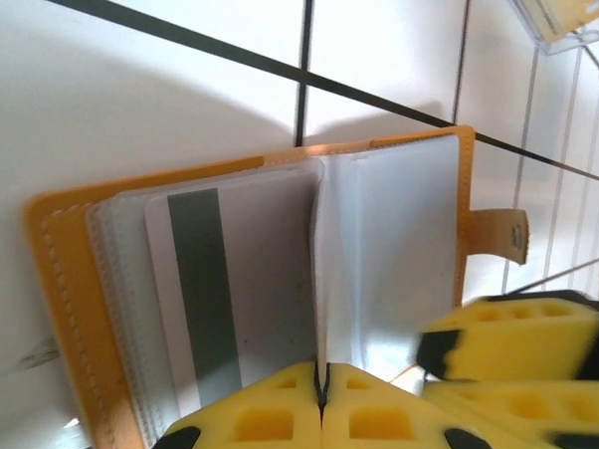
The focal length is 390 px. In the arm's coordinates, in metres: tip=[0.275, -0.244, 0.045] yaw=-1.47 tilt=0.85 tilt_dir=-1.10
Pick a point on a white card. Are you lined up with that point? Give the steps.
White card: pixel (229, 289)
Going straight down, the gripper lands at: (254, 350)
Offset right in the image ~ -0.007 m
Offset up in the image ~ 0.020 m
Image right, in the arm's axes = (cos(yaw), sin(yaw)) = (cos(-1.47), sin(-1.47)) = (0.101, -0.995)
Image up, in the arm's axes = (-sin(yaw), cos(yaw)) = (0.995, 0.101)
Move = offset right * image right + offset up * image up = -0.007 * (0.101, -0.995) + 0.020 * (0.995, 0.101) = (0.019, 0.009) m
Goal = tip + move = (0.275, -0.244) + (0.019, 0.009) = (0.294, -0.235) m
Distance to move = sqrt(0.019**2 + 0.009**2) = 0.021 m
Lined up (within 0.02 m)? 0.021 >= 0.02, so no
